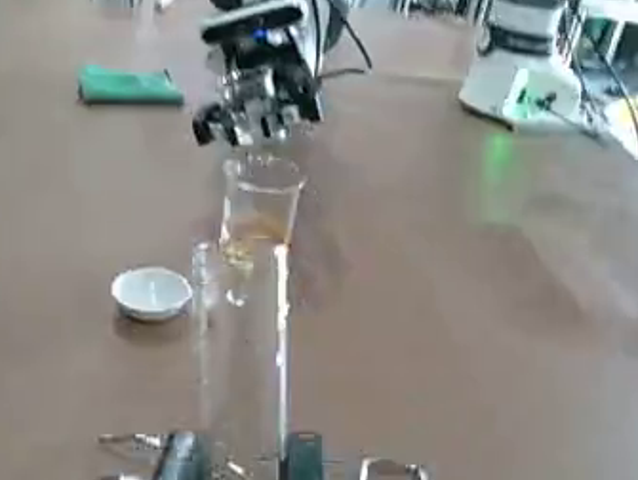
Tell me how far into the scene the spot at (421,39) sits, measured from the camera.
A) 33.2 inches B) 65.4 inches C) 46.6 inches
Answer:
B) 65.4 inches
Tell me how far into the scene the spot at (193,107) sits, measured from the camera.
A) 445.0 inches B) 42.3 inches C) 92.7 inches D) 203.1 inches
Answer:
B) 42.3 inches
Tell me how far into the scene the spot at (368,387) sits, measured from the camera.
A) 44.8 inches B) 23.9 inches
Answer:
B) 23.9 inches
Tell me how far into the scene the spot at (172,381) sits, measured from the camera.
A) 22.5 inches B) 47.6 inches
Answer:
A) 22.5 inches
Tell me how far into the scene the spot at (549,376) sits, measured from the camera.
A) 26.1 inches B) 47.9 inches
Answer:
A) 26.1 inches
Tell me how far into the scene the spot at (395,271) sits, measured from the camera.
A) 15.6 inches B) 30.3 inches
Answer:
B) 30.3 inches
